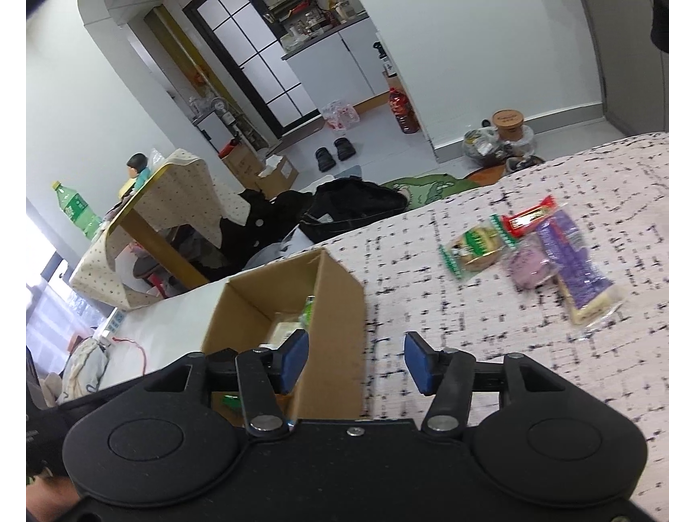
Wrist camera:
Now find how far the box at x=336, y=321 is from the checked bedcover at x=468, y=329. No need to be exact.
5 inches
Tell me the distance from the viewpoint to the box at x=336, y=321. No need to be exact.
11 inches
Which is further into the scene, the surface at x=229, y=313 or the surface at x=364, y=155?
the surface at x=364, y=155
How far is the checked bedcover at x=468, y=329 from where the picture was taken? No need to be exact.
11 inches
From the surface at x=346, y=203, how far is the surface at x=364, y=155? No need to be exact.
30 inches
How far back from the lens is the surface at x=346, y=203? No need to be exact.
42 inches
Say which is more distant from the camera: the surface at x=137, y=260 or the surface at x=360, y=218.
the surface at x=137, y=260
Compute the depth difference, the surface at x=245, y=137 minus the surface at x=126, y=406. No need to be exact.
107 inches
